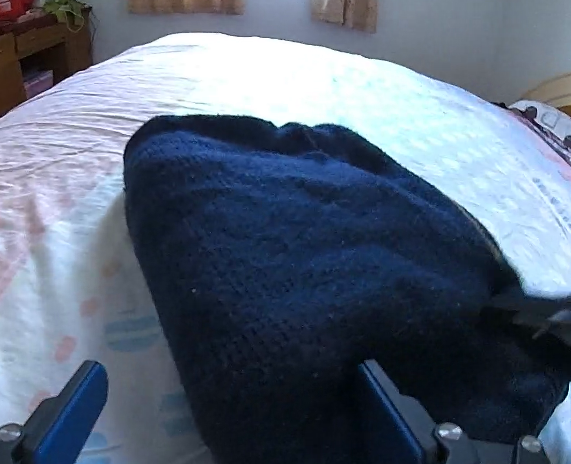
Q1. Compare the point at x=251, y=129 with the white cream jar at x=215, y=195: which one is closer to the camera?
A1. not in view

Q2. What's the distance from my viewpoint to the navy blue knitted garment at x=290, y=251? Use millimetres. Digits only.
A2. 143

